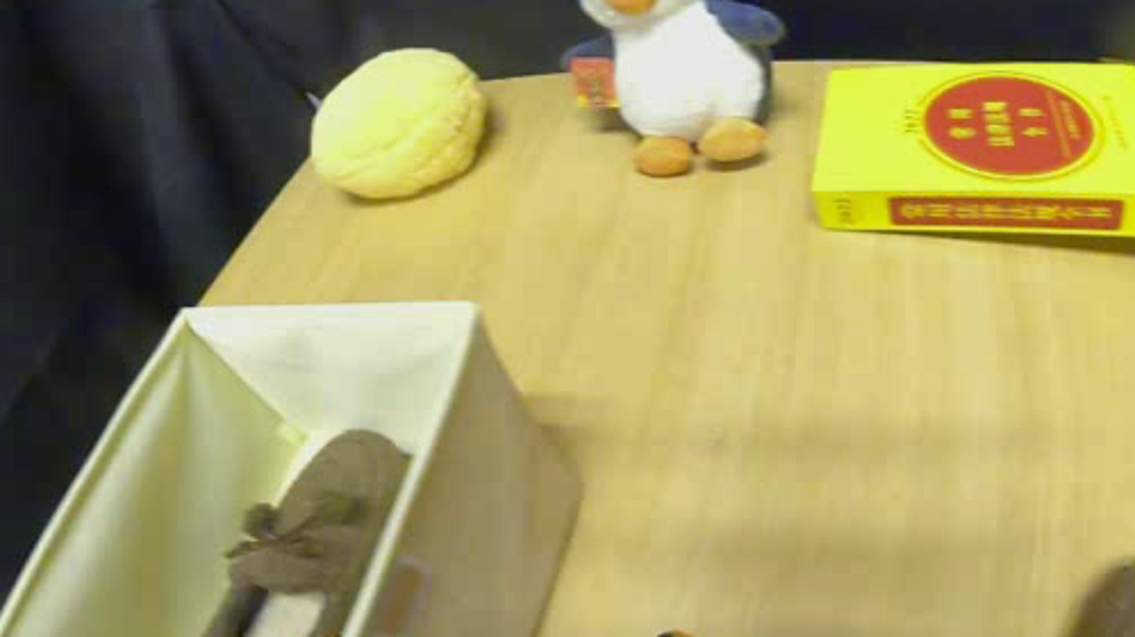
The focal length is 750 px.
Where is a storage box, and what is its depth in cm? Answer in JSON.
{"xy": [476, 608], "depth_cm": 29.9}
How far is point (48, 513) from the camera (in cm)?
91.6
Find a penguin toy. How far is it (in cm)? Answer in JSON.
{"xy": [669, 46], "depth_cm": 52.1}
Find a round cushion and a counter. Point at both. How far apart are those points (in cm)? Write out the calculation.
Round cushion: at (399, 121), depth ≈ 61.6 cm
Counter: at (833, 456), depth ≈ 37.9 cm
Difference across the image ≈ 39.8 cm
Depth difference = 61.6 - 37.9 = 23.7 cm
Distance = √(difference across the image² + depth difference²) = √(39.8² + 23.7²) = 46.3 cm
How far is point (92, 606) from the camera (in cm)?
33.5
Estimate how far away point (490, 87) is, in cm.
77.6
